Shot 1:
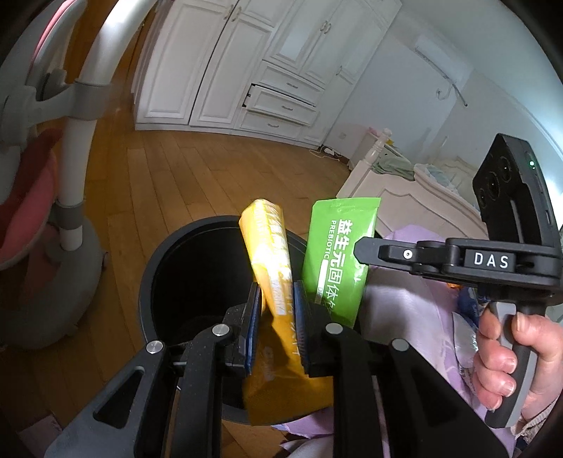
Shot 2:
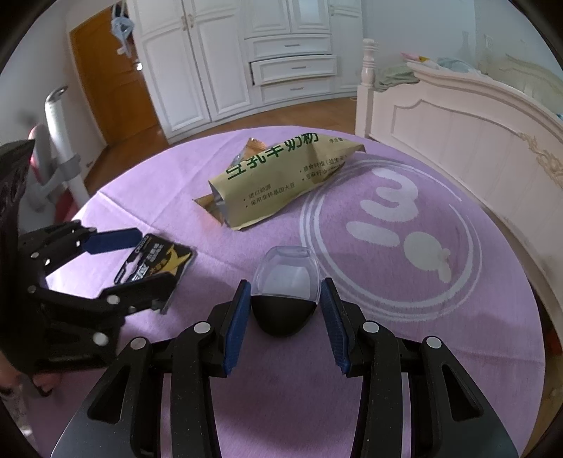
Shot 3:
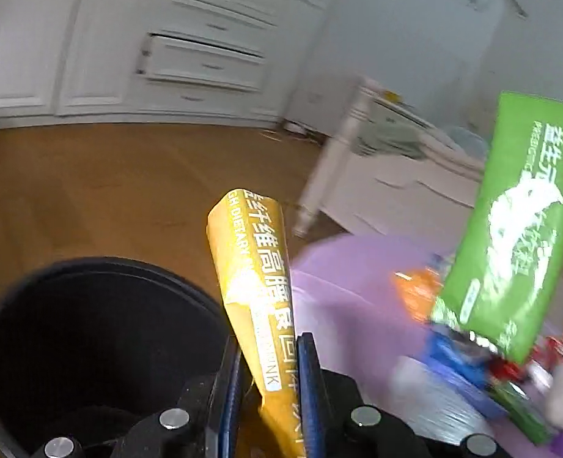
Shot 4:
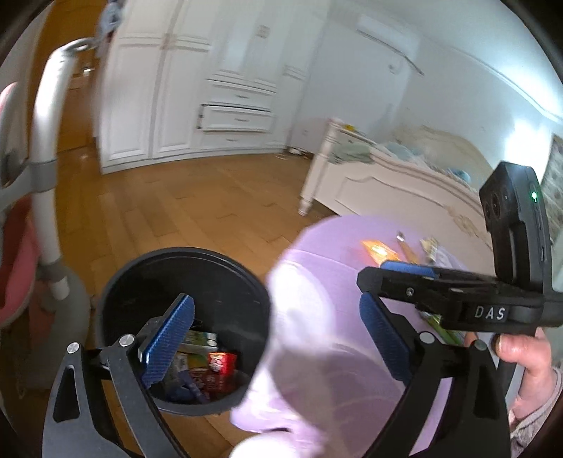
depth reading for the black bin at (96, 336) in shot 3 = 42.0 cm
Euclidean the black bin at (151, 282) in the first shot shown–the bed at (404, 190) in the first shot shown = 129.0 cm
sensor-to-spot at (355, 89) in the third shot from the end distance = 198.0 cm
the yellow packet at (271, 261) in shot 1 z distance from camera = 12.2 cm
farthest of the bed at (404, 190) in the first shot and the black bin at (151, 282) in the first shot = the bed
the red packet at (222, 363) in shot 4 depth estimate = 37.9 cm
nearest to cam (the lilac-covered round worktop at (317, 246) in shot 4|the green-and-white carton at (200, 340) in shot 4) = the lilac-covered round worktop
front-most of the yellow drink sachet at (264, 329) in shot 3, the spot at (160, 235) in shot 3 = the yellow drink sachet at (264, 329) in shot 3
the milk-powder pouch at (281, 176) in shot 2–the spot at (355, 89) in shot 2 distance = 257.4 cm
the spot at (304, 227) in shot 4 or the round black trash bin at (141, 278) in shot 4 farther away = the spot at (304, 227) in shot 4
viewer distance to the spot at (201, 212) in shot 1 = 96.0 cm
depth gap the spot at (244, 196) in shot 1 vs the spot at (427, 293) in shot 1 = 99.5 cm
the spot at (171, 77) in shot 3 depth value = 191.5 cm
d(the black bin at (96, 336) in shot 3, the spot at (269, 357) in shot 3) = 39.5 cm
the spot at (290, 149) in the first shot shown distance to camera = 220.9 cm
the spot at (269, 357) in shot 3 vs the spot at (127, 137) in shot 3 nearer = the spot at (269, 357) in shot 3
